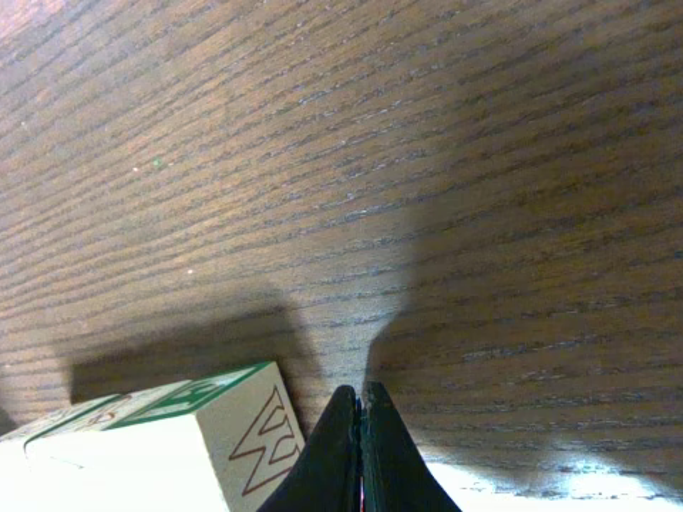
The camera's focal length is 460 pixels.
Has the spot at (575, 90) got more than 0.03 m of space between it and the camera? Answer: yes
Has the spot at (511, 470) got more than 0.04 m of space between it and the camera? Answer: yes
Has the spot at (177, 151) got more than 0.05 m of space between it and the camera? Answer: yes
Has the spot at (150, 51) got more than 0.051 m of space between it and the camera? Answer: yes
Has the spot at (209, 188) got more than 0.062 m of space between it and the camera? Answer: yes
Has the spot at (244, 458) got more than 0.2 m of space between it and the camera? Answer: no
